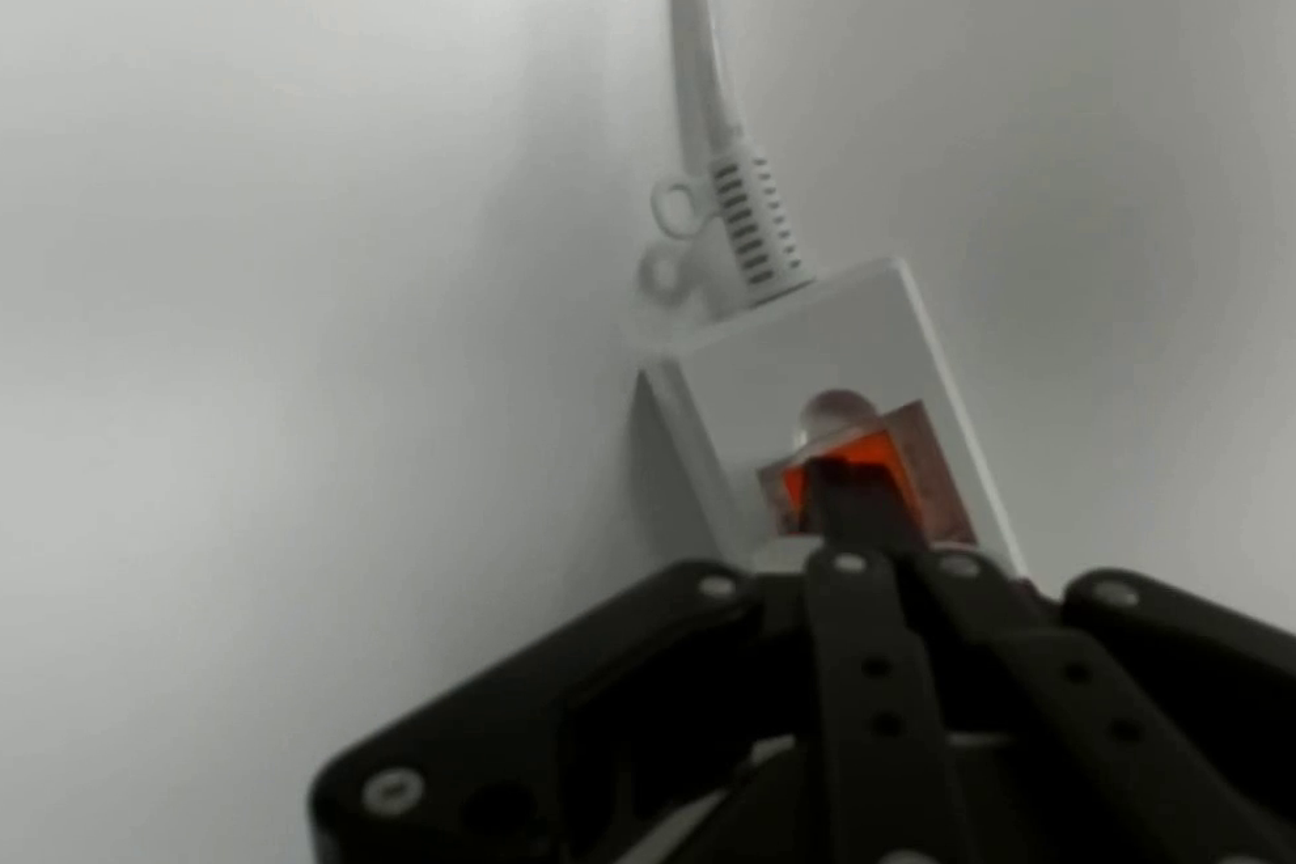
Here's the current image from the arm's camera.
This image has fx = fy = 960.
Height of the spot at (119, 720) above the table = 0 in
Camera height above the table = 8 in
